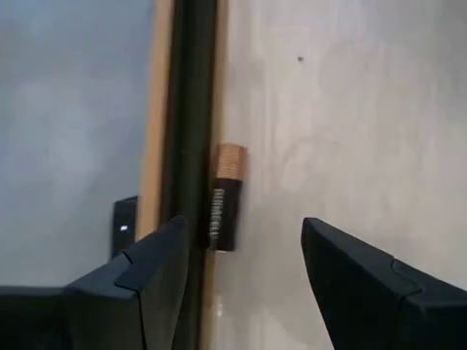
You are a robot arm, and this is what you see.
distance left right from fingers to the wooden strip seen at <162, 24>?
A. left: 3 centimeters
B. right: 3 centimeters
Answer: A.
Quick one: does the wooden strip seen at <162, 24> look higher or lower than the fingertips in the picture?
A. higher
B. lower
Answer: A.
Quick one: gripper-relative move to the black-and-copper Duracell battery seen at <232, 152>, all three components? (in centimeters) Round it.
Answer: left: 0 centimeters, up: 2 centimeters and forward: 4 centimeters
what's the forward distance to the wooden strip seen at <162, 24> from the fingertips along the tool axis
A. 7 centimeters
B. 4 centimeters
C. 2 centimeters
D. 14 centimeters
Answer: A.
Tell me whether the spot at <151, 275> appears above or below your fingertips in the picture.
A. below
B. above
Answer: A.
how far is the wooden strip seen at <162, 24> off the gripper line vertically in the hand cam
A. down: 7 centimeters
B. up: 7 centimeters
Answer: B.
